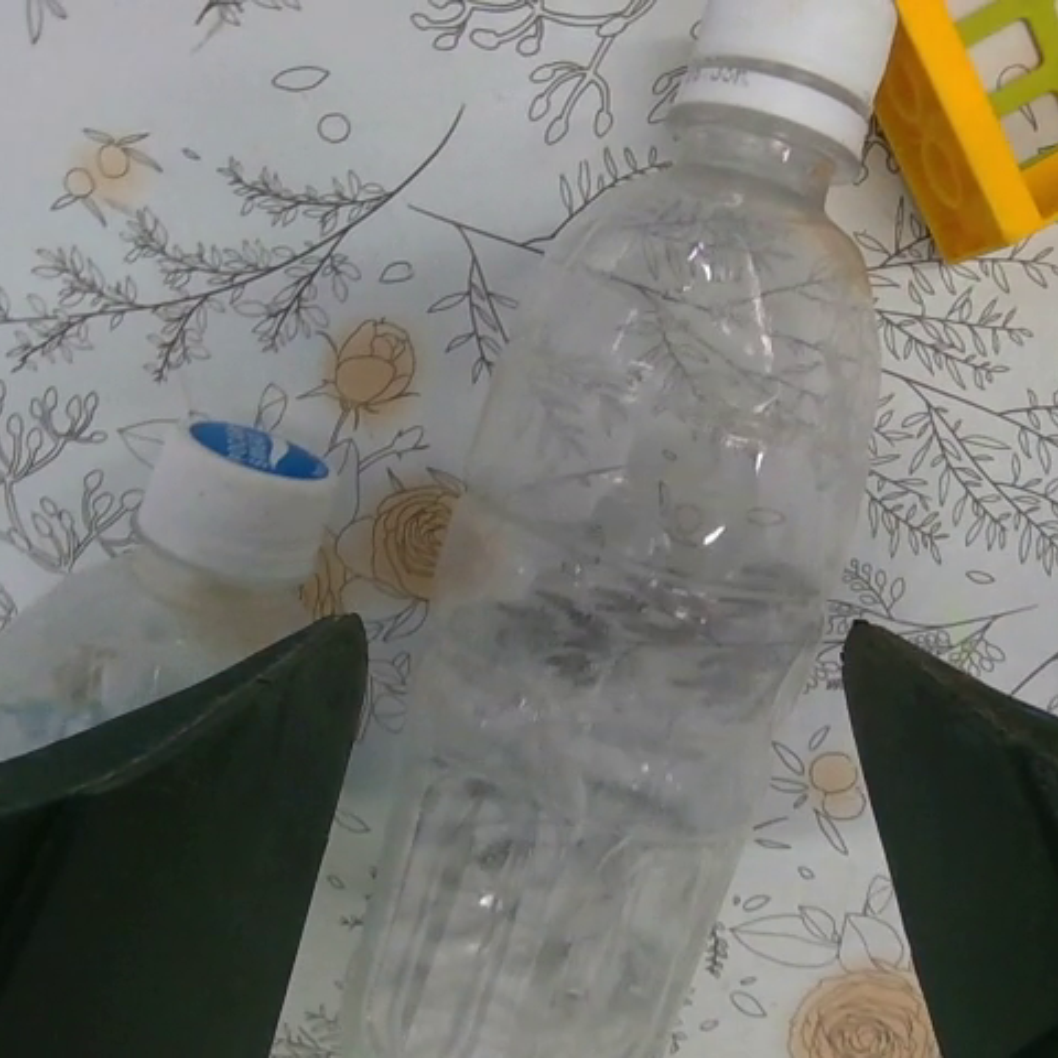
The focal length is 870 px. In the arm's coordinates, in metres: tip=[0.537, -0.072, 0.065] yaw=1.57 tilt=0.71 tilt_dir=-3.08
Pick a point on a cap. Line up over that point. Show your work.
Cap: at (236, 505)
Going straight down, the gripper lands at: (617, 587)
Error right in the image: about -0.061 m
Error up in the image: about 0.024 m
Image right, in the arm's axes = (cos(yaw), sin(yaw)) = (cos(1.57), sin(1.57)) = (0.001, 1.000)
Image up, in the arm's axes = (-sin(yaw), cos(yaw)) = (-1.000, 0.001)
Move = error right * image right + error up * image up = -0.061 * (0.001, 1.000) + 0.024 * (-1.000, 0.001) = (-0.024, -0.061) m
New position = tip + move = (0.537, -0.072) + (-0.024, -0.061) = (0.513, -0.133) m
Length of the move = sqrt((-0.024)^2 + (-0.061)^2) = 0.066 m
Lined up before the move (within 0.02 m)? 0.066 >= 0.02, so no
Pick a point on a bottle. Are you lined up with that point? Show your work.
Bottle: at (133, 629)
Going straight down, the gripper lands at: (617, 587)
Error right in the image: about -0.079 m
Error up in the image: about 0.004 m
Image right, in the arm's axes = (cos(yaw), sin(yaw)) = (cos(1.57), sin(1.57)) = (0.001, 1.000)
Image up, in the arm's axes = (-sin(yaw), cos(yaw)) = (-1.000, 0.001)
Move = error right * image right + error up * image up = -0.079 * (0.001, 1.000) + 0.004 * (-1.000, 0.001) = (-0.004, -0.079) m
New position = tip + move = (0.537, -0.072) + (-0.004, -0.079) = (0.533, -0.151) m
Length of the move = sqrt((-0.004)^2 + (-0.079)^2) = 0.079 m
Lined up (within 0.02 m)? 0.079 >= 0.02, so no
